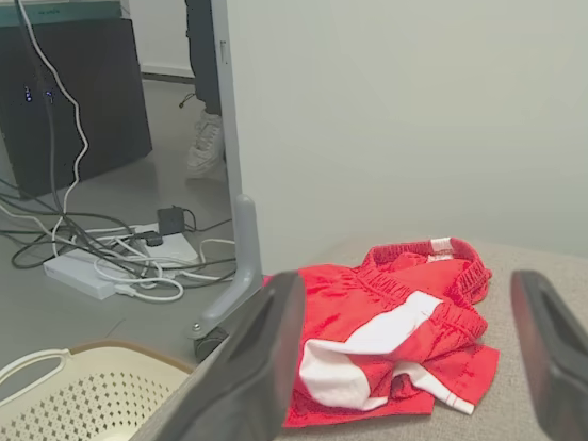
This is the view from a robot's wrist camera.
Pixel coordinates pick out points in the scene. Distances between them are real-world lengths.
Prompt: Length of the straight line joining the point at 118,38 and the point at 518,129? Use a full sentence.
Response: Taking depth into account, the point at 118,38 and the point at 518,129 are 162.6 cm apart.

Prompt: Report the point-to-point distance between the point at 225,314 and the point at 192,132. Use a full sentence.
Response: From the point at 225,314 to the point at 192,132 it is 160.3 cm.

Prompt: Depth estimate for the point at 180,213, please. Use a full sentence.
Response: From the lens, the point at 180,213 is about 143.0 cm away.

